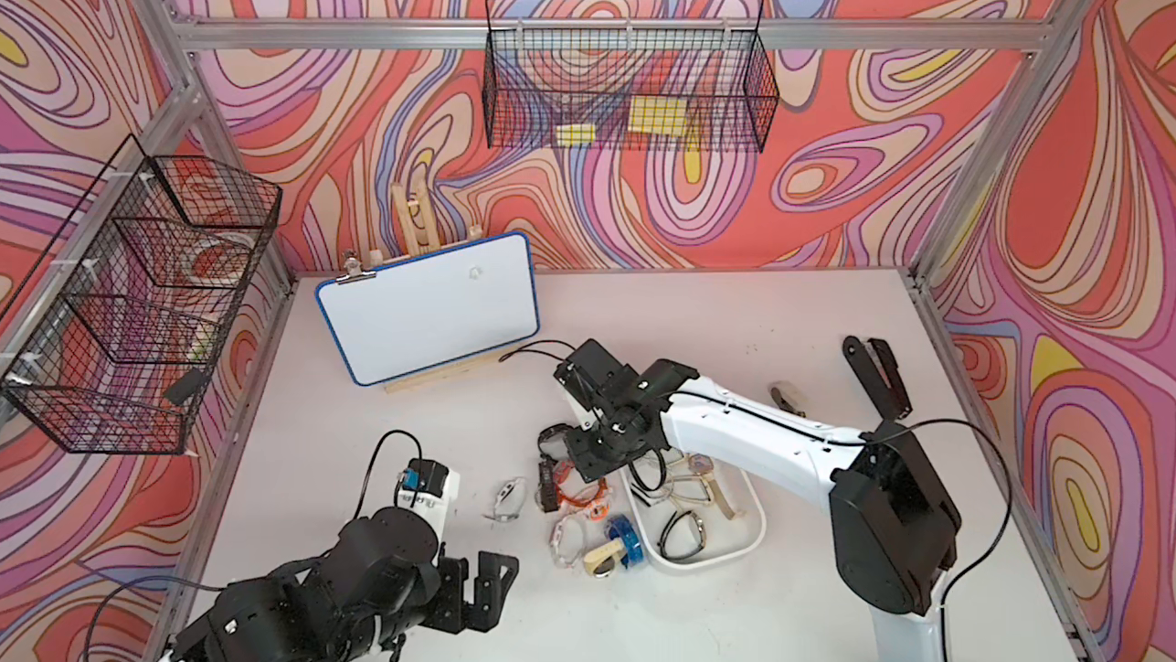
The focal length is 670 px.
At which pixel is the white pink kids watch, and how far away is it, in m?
(565, 539), 0.905 m
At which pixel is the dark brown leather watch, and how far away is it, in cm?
(547, 485), 90.6 cm
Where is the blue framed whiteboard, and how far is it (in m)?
(427, 311), 0.912 m
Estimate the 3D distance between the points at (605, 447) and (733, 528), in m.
0.269
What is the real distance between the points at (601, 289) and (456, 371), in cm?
34.5
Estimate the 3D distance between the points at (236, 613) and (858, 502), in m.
0.450
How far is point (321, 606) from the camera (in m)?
0.492
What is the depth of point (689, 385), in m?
0.647
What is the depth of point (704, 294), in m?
1.267
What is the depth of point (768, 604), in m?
0.858
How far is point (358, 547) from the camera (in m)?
0.483
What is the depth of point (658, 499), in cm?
92.6
